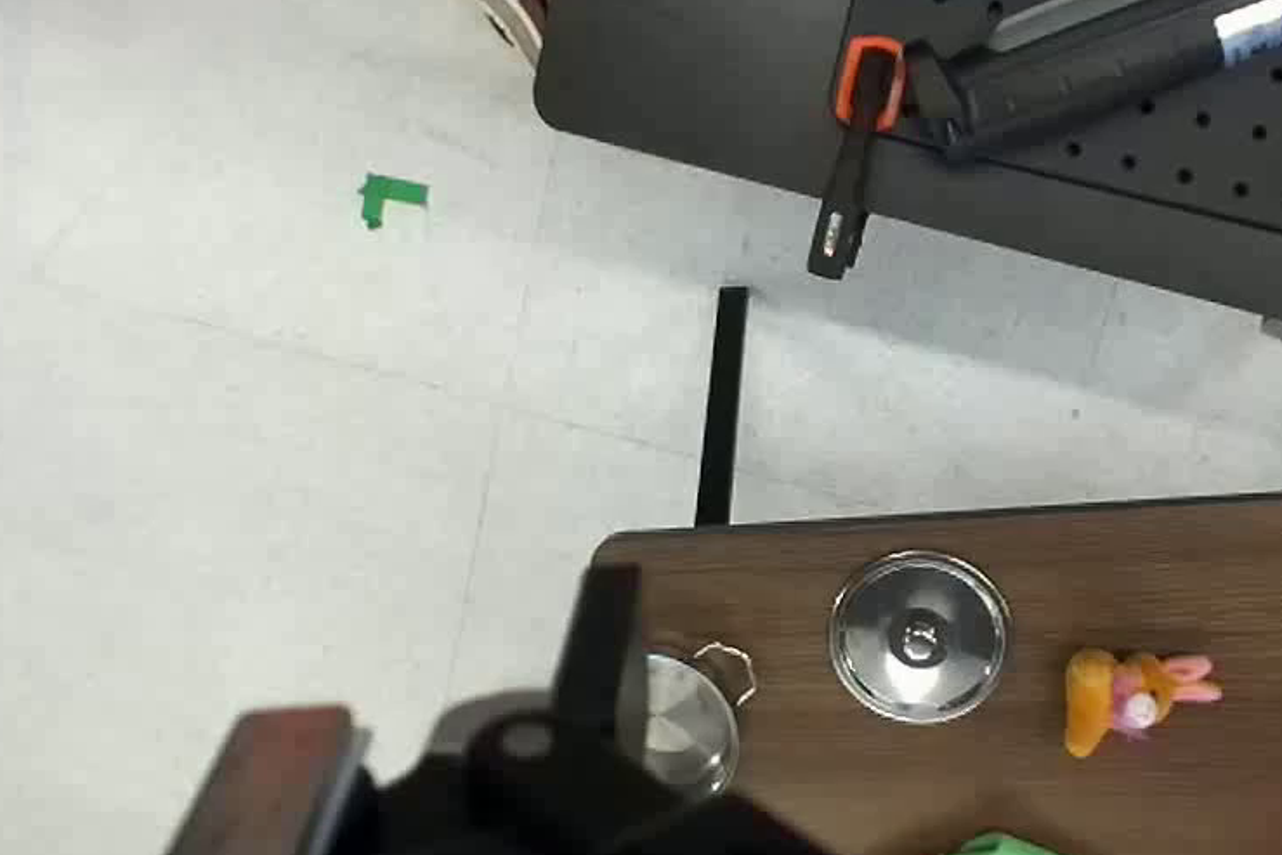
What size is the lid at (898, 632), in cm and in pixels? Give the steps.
Actual span ≈ 9.5 cm
Edge pixels: (831, 619), (1003, 653)
Span in the image = √((1003 - 831)² + (653 - 619)²) = 175 px
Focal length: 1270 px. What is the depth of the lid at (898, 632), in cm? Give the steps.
Depth = focal length × actual span / span in the image = 1270 × 9.5 / 175 = 68.9 cm
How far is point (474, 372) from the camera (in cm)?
143.4
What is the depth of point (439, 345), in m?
1.43
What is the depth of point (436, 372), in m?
1.44
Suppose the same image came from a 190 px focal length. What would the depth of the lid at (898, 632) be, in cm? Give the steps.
Depth = focal length × actual span / span in the image = 190 × 9.5 / 175 = 10.3 cm
